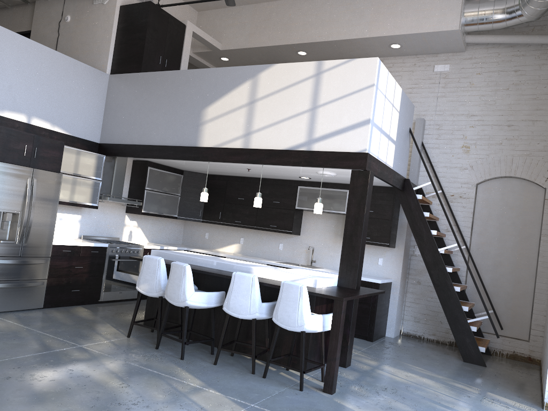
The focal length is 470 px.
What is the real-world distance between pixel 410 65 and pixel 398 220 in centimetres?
267

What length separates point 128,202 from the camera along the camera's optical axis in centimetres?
742

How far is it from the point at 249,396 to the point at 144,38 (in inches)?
222

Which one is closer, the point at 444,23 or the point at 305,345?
the point at 305,345

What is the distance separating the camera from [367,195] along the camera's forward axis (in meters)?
5.28

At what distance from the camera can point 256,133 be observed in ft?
19.9

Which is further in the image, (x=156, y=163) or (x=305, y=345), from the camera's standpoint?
(x=156, y=163)

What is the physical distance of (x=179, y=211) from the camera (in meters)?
8.72

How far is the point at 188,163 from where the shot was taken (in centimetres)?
762

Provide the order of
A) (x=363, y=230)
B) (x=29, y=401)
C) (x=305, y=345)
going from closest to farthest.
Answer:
(x=29, y=401), (x=305, y=345), (x=363, y=230)

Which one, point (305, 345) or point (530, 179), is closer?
point (305, 345)

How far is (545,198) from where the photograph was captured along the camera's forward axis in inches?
269

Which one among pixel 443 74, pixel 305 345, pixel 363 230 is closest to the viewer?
pixel 305 345

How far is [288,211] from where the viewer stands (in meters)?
7.98

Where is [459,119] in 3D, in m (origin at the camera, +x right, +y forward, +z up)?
(2.93, 7.51, 1.48)

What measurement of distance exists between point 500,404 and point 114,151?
602 cm

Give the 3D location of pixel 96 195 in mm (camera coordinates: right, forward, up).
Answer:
(-2648, 7062, 264)

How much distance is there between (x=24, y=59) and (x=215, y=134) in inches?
106

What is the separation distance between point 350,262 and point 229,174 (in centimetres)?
375

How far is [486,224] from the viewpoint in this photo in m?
7.24

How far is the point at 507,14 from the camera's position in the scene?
670 cm

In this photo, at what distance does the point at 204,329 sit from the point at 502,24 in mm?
5943

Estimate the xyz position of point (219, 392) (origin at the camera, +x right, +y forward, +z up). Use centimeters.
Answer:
(-46, 396, -150)
